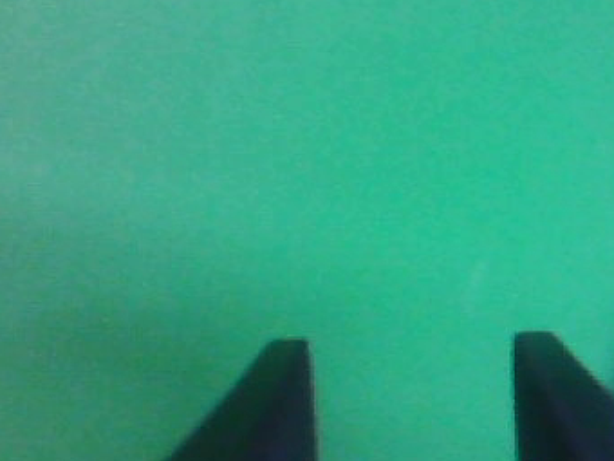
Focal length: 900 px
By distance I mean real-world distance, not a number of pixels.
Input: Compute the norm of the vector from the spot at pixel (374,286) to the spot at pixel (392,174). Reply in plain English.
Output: Between the spot at pixel (374,286) and the spot at pixel (392,174), the distance is 3.1 centimeters.
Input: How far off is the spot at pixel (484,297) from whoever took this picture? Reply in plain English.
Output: The spot at pixel (484,297) has a depth from the camera of 26.6 centimeters.
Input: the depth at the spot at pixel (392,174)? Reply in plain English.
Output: From where the picture was taken, the spot at pixel (392,174) is about 24.0 centimeters away.
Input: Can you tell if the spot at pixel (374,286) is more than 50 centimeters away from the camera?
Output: no
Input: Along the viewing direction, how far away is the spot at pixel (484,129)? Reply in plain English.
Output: The distance from the camera to the spot at pixel (484,129) comes out to 24.9 centimeters.
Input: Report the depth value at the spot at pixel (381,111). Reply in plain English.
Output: The depth at the spot at pixel (381,111) is 23.4 centimeters.
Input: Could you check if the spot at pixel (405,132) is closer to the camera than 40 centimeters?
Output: yes
